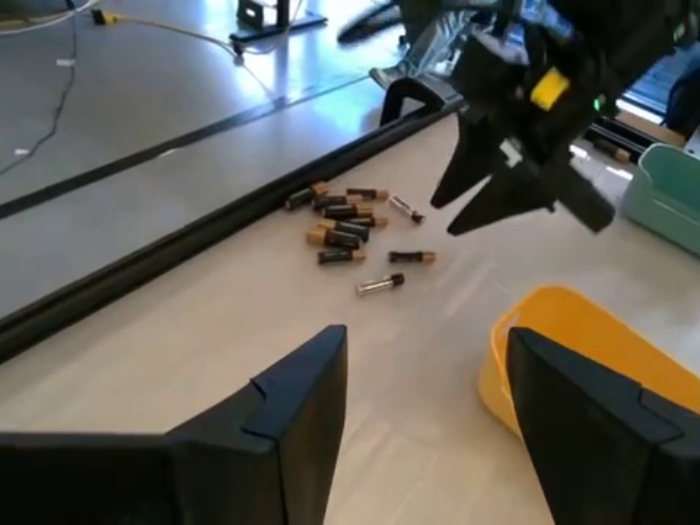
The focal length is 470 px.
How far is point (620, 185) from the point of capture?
58.3cm

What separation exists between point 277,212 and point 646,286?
1.216ft

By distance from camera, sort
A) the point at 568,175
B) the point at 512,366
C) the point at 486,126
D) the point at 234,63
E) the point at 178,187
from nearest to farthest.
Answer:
the point at 512,366, the point at 568,175, the point at 486,126, the point at 178,187, the point at 234,63

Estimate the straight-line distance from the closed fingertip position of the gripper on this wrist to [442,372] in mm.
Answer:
257

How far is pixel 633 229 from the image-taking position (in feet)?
1.700

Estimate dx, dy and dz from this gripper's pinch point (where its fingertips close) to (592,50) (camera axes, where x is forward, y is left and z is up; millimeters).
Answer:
(182, -138, 155)

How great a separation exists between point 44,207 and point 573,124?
1.818 metres

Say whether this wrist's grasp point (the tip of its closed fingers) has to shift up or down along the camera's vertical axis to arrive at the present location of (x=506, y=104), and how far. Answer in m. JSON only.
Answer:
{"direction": "up", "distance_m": 0.122}

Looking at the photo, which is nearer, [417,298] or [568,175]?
[568,175]

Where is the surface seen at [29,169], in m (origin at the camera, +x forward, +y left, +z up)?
(1.819, 1.196, 0.347)

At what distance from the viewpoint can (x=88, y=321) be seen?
0.343m

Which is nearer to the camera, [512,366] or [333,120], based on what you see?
[512,366]

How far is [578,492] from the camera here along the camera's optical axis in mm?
73

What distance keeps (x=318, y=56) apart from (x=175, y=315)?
2.892 meters

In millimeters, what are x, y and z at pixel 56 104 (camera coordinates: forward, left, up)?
(2149, 1298, 701)

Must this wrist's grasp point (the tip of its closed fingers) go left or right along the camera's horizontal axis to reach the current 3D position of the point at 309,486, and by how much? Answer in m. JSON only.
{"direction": "left", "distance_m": 0.022}

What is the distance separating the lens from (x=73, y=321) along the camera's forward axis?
13.51 inches

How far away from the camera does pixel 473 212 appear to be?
0.355 meters

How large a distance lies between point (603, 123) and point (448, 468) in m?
0.606

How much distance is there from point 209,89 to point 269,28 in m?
0.938

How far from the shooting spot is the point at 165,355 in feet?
1.092

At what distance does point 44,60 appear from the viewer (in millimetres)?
2397

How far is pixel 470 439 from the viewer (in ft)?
1.037

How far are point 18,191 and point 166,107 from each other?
31.21 inches

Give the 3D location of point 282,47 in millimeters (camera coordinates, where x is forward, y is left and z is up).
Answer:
(2938, 414, 1326)

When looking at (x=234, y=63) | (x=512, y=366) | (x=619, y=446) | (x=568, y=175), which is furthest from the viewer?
(x=234, y=63)
